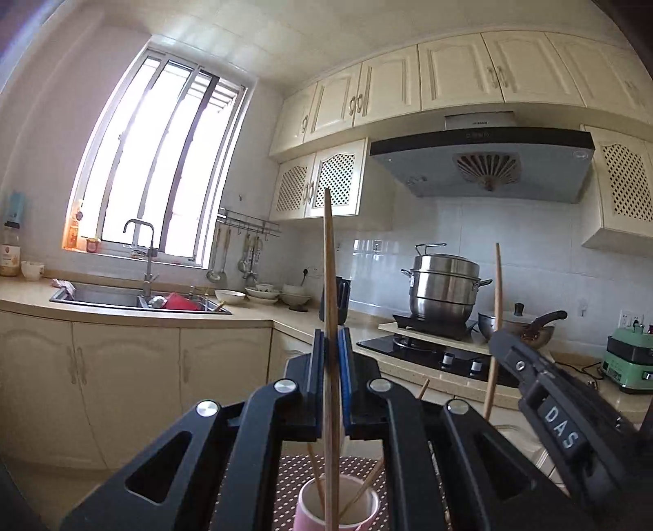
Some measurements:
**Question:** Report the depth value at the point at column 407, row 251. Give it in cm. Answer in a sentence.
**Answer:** The distance from the camera to the point at column 407, row 251 is 135.4 centimeters.

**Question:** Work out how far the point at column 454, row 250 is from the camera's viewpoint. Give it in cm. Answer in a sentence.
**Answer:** The range from the camera to the point at column 454, row 250 is 117.3 centimeters.

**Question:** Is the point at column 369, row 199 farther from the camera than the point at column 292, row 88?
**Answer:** no

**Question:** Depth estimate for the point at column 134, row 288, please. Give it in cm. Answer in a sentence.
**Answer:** In this image, the depth of the point at column 134, row 288 is roughly 101.8 centimeters.

